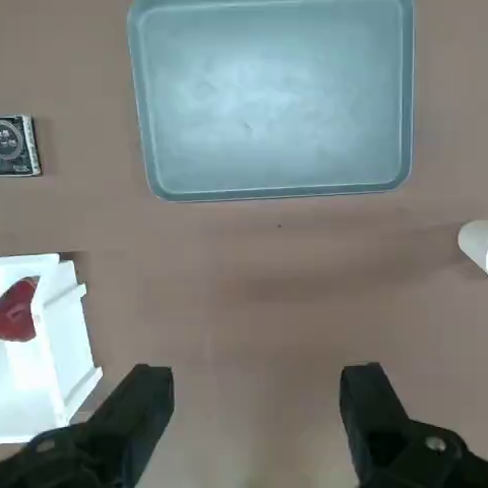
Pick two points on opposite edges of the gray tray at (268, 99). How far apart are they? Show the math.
True span ≈ 35.4 cm
Opposite edges: (137, 100), (412, 100)
Apparent span = 412 - 137 = 275 px
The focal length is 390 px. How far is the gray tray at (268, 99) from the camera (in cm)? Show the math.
Distance from the camera = focal length × true span / apparent span = 390 × 35.4 / 275 = 50.2 cm
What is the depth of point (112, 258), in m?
0.56
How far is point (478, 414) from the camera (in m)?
0.62
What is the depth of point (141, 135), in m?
0.52
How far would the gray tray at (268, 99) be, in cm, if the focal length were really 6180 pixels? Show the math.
Distance from the camera = focal length × true span / apparent span = 6180 × 35.4 / 275 = 795.5 cm
